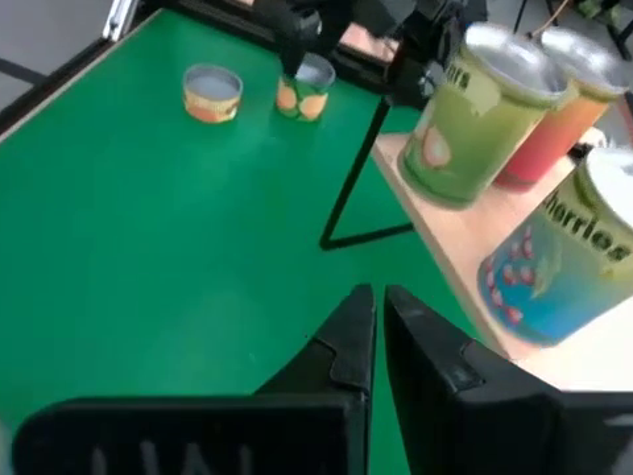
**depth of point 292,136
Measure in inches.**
20.9in

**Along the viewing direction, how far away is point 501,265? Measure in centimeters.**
23.8cm

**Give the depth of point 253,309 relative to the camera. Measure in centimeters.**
37.7cm

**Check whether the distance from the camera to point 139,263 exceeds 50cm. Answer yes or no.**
no

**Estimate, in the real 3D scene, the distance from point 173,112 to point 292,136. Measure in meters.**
0.137m

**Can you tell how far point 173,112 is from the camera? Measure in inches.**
19.8in

